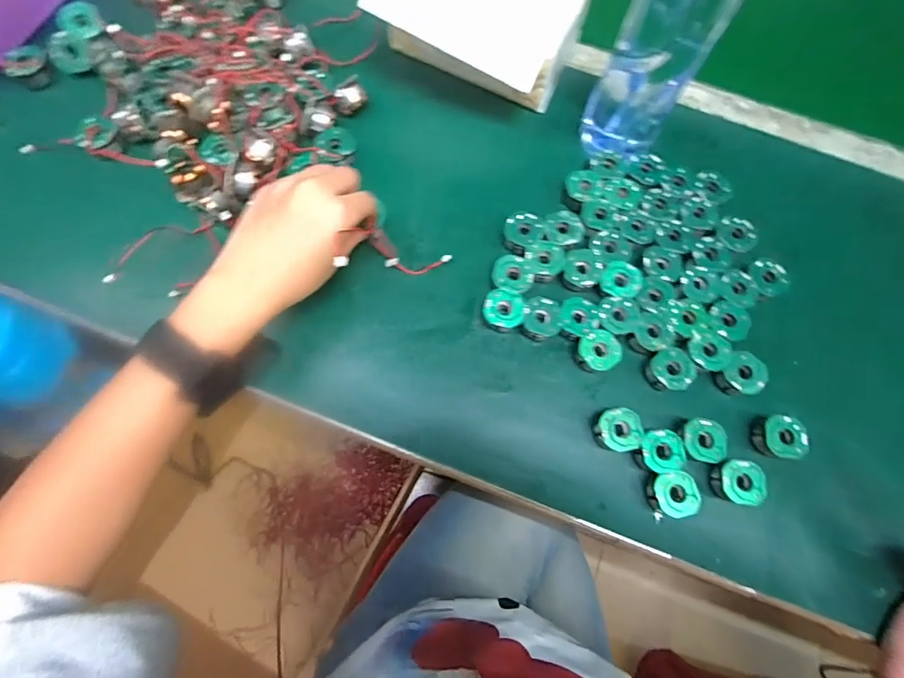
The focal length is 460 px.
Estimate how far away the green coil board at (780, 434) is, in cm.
35.2
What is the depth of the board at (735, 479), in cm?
34.2
